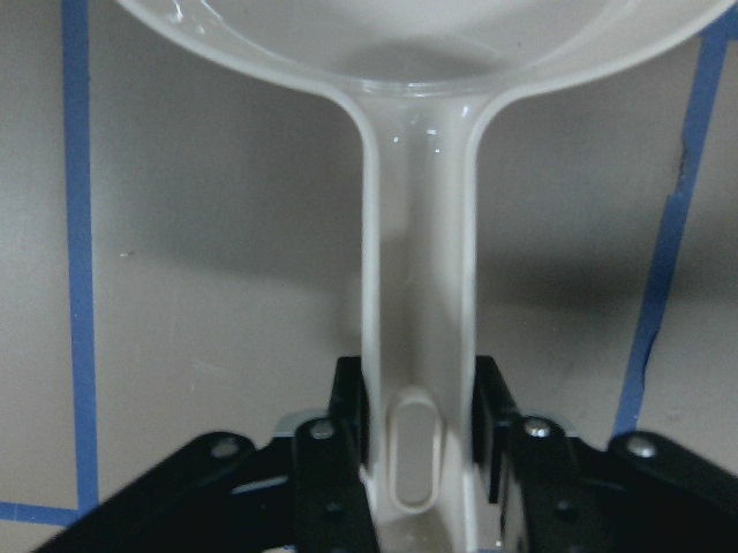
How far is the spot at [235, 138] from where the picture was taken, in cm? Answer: about 21.1 cm
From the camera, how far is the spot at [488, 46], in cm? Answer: about 17.4 cm
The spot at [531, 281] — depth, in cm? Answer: about 22.0 cm
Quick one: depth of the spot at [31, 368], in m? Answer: about 0.226 m
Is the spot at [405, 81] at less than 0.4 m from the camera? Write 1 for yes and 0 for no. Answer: 1
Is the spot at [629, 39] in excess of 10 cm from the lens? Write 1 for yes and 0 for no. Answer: 1
